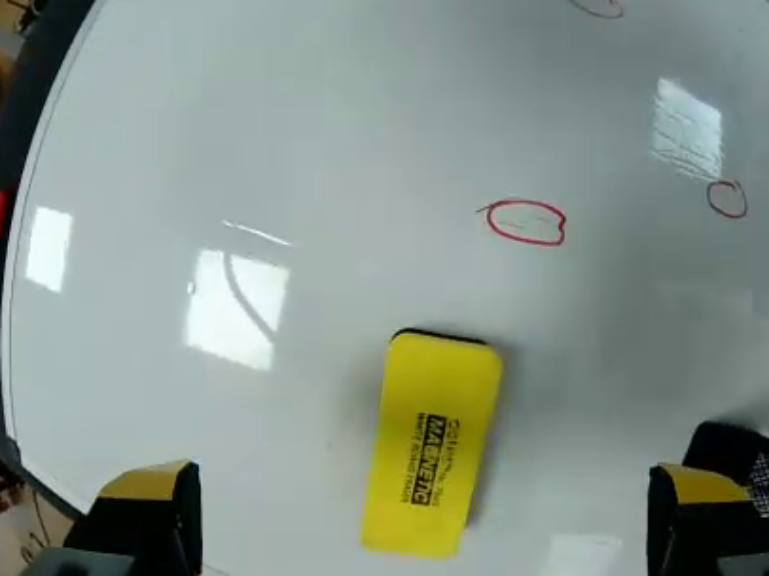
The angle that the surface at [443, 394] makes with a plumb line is 87 deg.
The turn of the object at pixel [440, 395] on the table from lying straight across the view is 81 deg.
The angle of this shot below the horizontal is 86 deg.
